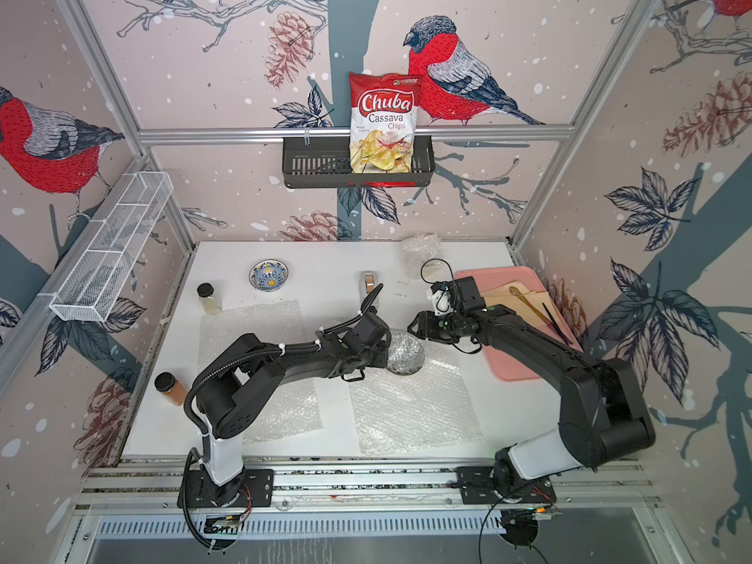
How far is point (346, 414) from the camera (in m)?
0.847
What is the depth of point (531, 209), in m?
1.136
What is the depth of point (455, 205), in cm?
116.7
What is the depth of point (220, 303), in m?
1.062
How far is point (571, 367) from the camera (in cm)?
48.1
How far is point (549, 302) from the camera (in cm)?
104.2
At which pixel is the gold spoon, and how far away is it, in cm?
(513, 289), 107.9 cm
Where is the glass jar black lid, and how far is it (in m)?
(211, 306), 1.021 m
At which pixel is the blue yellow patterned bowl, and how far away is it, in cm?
(267, 275), 111.9 cm
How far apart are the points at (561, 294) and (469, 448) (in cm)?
55.0
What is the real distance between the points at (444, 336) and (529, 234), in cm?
65.2
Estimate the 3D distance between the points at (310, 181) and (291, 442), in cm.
66.5
